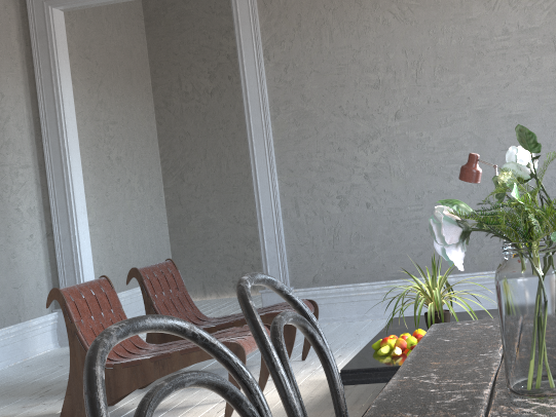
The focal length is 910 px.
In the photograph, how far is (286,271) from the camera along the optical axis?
7.10m

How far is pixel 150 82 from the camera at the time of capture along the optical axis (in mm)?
9933

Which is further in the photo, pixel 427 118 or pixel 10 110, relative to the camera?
pixel 10 110

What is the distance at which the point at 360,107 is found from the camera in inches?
271

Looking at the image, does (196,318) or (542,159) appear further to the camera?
(542,159)

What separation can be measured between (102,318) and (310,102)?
2.82 m

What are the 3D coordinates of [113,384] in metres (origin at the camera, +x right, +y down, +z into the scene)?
(-0.79, 0.86, 4.56)

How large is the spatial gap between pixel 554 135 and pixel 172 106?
4.67 m

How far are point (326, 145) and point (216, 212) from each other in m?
3.04

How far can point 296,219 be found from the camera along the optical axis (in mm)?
7084

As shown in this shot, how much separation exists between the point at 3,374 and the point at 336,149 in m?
2.89

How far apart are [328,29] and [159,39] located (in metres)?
3.41

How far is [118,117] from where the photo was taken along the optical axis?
9152 millimetres

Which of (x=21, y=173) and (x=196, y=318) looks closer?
(x=196, y=318)

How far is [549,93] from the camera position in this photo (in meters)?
6.46

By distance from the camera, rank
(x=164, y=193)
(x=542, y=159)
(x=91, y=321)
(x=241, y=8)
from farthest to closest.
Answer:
(x=164, y=193)
(x=241, y=8)
(x=542, y=159)
(x=91, y=321)

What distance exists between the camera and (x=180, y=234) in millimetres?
9934

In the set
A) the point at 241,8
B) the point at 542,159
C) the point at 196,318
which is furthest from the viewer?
the point at 241,8

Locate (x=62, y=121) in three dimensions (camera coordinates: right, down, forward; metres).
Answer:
(-1.75, -0.71, 7.61)

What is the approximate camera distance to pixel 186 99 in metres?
9.83

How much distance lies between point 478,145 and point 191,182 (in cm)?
402

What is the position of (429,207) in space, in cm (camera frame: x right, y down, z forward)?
(113, 0, 677)

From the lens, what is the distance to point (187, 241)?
9908 millimetres
